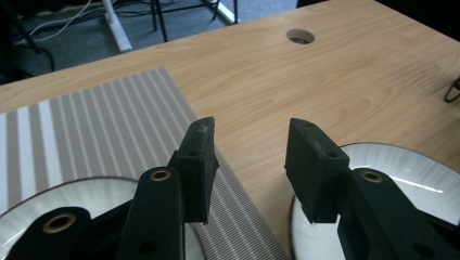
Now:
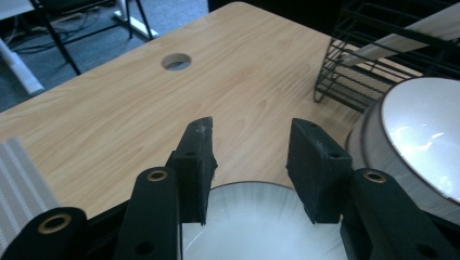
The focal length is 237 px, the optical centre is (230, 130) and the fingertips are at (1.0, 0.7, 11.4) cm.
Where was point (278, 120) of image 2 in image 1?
[404, 108]
